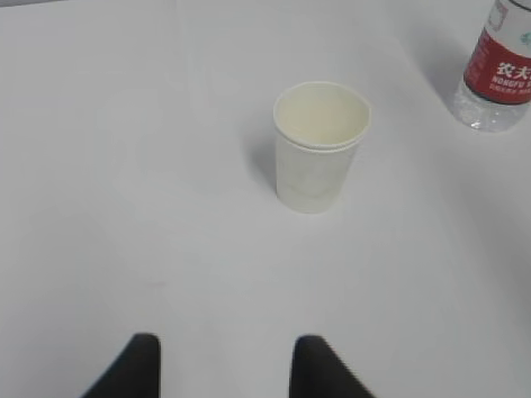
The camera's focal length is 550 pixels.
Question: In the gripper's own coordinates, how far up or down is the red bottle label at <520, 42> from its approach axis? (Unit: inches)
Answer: Up by 1.6 in.

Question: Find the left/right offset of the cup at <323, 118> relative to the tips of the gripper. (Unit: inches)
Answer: Right by 3.1 in.

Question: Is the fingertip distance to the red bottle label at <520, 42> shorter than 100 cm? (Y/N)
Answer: Y.

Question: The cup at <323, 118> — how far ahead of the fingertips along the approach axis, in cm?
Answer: ~33.7 cm.

